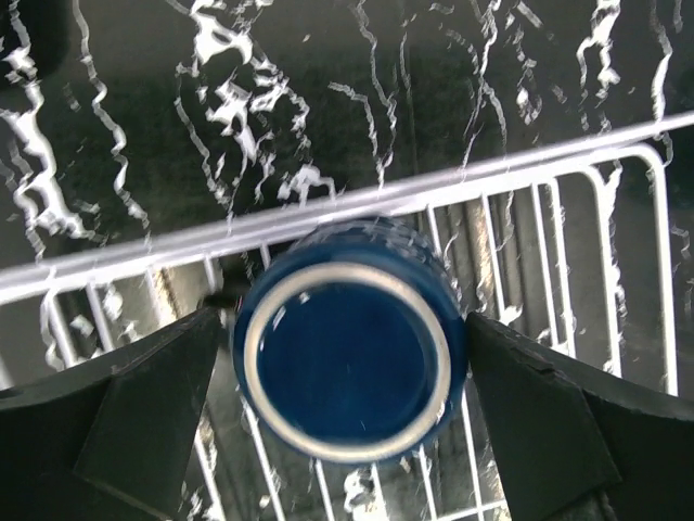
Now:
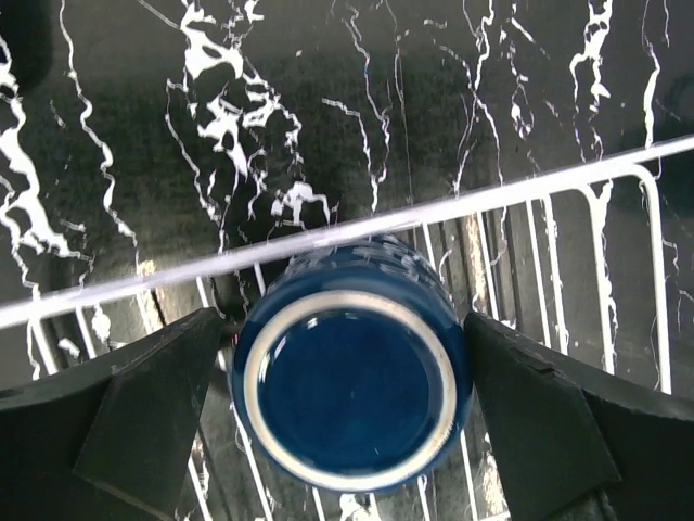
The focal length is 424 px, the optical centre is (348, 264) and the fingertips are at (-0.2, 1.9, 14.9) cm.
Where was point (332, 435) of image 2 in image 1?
[331, 406]
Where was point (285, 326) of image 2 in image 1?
[285, 297]
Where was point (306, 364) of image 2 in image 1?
[304, 337]
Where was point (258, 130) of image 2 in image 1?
[266, 114]
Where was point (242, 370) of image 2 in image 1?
[244, 341]
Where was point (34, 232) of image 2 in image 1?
[49, 213]
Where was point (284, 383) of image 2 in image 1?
[283, 355]
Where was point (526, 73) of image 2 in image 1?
[534, 56]
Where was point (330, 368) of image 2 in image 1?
[327, 342]
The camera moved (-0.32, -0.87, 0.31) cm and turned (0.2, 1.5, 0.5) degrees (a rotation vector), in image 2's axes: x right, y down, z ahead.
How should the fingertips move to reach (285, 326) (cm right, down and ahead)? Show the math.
In image 1: (285, 297)
Lens distortion: small
Corrected for the turn = (285, 297) rotated by (-0.2, -1.5, -0.5) degrees = (274, 299)
Shift in y = 299 - 326 = -27 px
Pixels from centre = 299 - 264 = 35 px
Depth = (focal length × move down - pixels from centre × move ahead) / shift = (424 × (-0.87) - 35 × 0.31) / (-27) = (-368.88 - 10.85) / (-27) = -379.73 / (-27) = 14.1 cm
Right of the camera = (x - centre x) × depth / focal length = (285 - 348) × 14.1 / 424 = -2.1 cm
Down from the camera = (y - centre y) × depth / focal length = (326 - 264) × 14.1 / 424 = 2.1 cm
Offset = (right, down, depth) - fingertips = (-2.1, 2.1, 14.1) - (-0.2, 1.9, 14.9) = (-1.9, 0.2, -0.8) cm
Would closing now pinch that exact spot? yes
